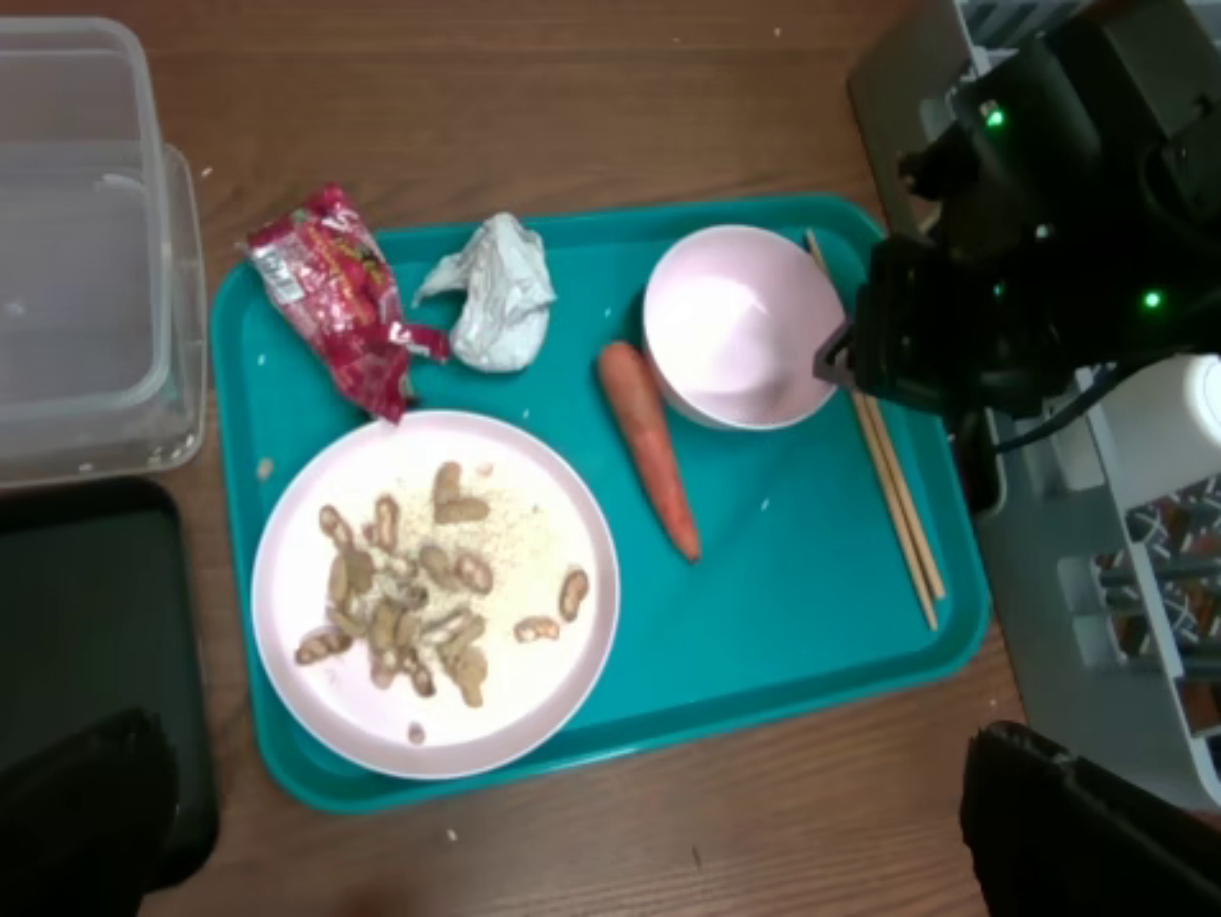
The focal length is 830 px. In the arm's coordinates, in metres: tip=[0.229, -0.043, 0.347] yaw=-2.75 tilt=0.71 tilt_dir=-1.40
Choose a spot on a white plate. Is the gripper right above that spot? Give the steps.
White plate: at (384, 458)
Where the gripper would land: (441, 679)
Error right in the picture ≈ -0.036 m
Error up in the picture ≈ 0.114 m
Picture right, in the arm's axes = (cos(yaw), sin(yaw)) = (cos(-2.75), sin(-2.75)) = (-0.924, -0.382)
Picture up, in the arm's axes = (-sin(yaw), cos(yaw)) = (0.382, -0.924)
Move = error right × picture right + error up × picture up = -0.036 × (-0.924, -0.382) + 0.114 × (0.382, -0.924) = (0.077, -0.092) m
Goal = tip + move = (0.229, -0.043) + (0.077, -0.092) = (0.306, -0.135) m
Distance to move = √(0.077² + (-0.092)²) = 0.120 m
Lined up (within 0.02 m)? 0.120 ≥ 0.02, so no
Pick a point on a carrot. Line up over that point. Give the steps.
Carrot: at (624, 366)
Where the gripper would land: (441, 679)
Error right in the picture ≈ 0.090 m
Error up in the picture ≈ 0.169 m
Picture right, in the arm's axes = (cos(yaw), sin(yaw)) = (cos(-2.75), sin(-2.75)) = (-0.924, -0.382)
Picture up, in the arm's axes = (-sin(yaw), cos(yaw)) = (0.382, -0.924)
Move = error right × picture right + error up × picture up = 0.090 × (-0.924, -0.382) + 0.169 × (0.382, -0.924) = (-0.019, -0.191) m
Goal = tip + move = (0.229, -0.043) + (-0.019, -0.191) = (0.210, -0.234) m
Distance to move = √((-0.019)² + (-0.191)²) = 0.192 m
Lined up before the move (within 0.02 m)? 0.192 ≥ 0.02, so no
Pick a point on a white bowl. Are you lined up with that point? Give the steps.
White bowl: at (742, 305)
Where the gripper would land: (441, 679)
Error right in the picture ≈ 0.165 m
Error up in the picture ≈ 0.217 m
Picture right, in the arm's axes = (cos(yaw), sin(yaw)) = (cos(-2.75), sin(-2.75)) = (-0.924, -0.382)
Picture up, in the arm's axes = (-sin(yaw), cos(yaw)) = (0.382, -0.924)
Move = error right × picture right + error up × picture up = 0.165 × (-0.924, -0.382) + 0.217 × (0.382, -0.924) = (-0.070, -0.264) m
Goal = tip + move = (0.229, -0.043) + (-0.070, -0.264) = (0.159, -0.307) m
Distance to move = √((-0.070)² + (-0.264)²) = 0.273 m
Lined up (within 0.02 m)? 0.273 ≥ 0.02, so no
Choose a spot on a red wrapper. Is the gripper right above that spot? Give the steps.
Red wrapper: at (310, 251)
Where the gripper would land: (441, 679)
Error right in the picture ≈ -0.082 m
Error up in the picture ≈ 0.219 m
Picture right, in the arm's axes = (cos(yaw), sin(yaw)) = (cos(-2.75), sin(-2.75)) = (-0.924, -0.382)
Picture up, in the arm's axes = (-sin(yaw), cos(yaw)) = (0.382, -0.924)
Move = error right × picture right + error up × picture up = -0.082 × (-0.924, -0.382) + 0.219 × (0.382, -0.924) = (0.159, -0.171) m
Goal = tip + move = (0.229, -0.043) + (0.159, -0.171) = (0.388, -0.214) m
Distance to move = √(0.159² + (-0.171)²) = 0.233 m
Lined up (within 0.02 m)? 0.233 ≥ 0.02, so no
